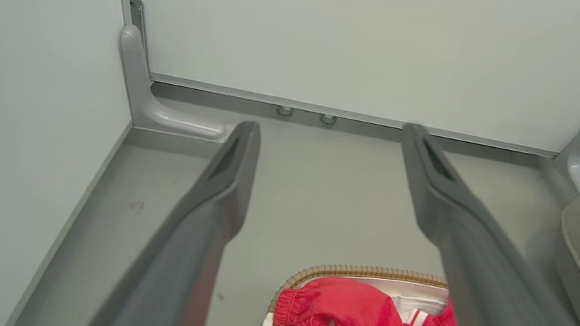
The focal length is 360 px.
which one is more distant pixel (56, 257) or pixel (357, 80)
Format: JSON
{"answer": "pixel (357, 80)"}

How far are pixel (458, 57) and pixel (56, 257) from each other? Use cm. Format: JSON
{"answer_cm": 71.8}

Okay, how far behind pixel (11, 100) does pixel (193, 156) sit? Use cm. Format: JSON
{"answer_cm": 36.8}

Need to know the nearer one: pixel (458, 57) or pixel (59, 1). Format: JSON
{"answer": "pixel (59, 1)"}

